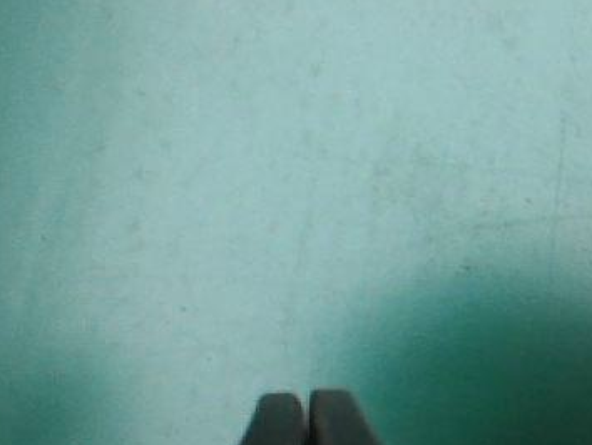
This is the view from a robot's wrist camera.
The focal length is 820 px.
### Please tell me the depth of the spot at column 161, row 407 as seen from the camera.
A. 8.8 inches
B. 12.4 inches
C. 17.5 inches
A.

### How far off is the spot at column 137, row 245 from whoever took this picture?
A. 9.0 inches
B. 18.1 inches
A.

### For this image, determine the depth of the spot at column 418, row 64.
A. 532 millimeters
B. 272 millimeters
B.

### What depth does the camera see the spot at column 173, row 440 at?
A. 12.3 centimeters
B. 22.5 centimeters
B.

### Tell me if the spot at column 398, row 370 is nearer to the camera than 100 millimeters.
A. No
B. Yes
A.

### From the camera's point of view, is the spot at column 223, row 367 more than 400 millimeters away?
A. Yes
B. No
B.

